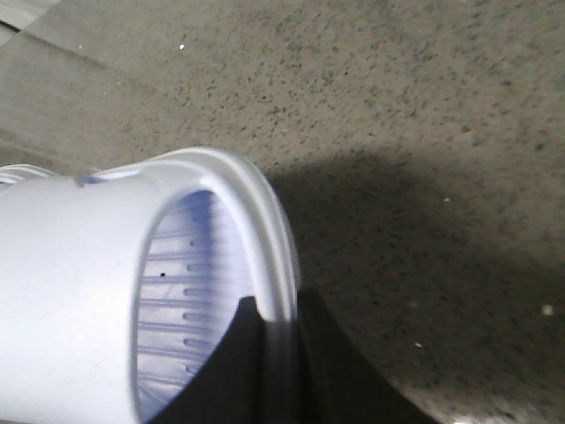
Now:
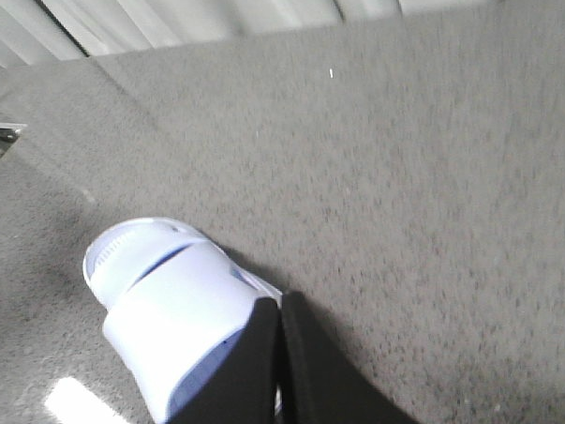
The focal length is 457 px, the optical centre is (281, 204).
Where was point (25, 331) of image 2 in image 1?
hidden
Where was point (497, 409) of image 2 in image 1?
[542, 312]
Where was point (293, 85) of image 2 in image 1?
out of view
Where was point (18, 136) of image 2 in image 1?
out of view
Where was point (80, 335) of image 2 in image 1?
hidden
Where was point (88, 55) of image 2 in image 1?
[19, 30]
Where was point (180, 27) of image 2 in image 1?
out of view
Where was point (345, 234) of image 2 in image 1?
[302, 133]
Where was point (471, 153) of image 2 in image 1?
out of view
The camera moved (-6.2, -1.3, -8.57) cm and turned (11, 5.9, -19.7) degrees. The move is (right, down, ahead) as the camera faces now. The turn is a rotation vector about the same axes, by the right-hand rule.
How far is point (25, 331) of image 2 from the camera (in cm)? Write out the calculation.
Same point in image 1: hidden, so can't triangulate
Depth ≈ 47.8 cm
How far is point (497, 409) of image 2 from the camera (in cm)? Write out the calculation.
Same point in image 1: (542, 312)
Lens distortion: small
With the camera's turn undone = (542, 312) rotated by (-11, -5.9, 19.7) degrees = (435, 480)
Parallax in y = 480 - 409 = 71 px
Pixels from centre = 480 - 204 = 276 px
Depth = (focal length · move down - pixels from centre · move ahead) / parallax = (457 · (-1.3) - 276 · (-8.57)) / 71 = (-594.1 - (-2365.32)) / 71 = 1771.22 / 71 = 24.9 cm
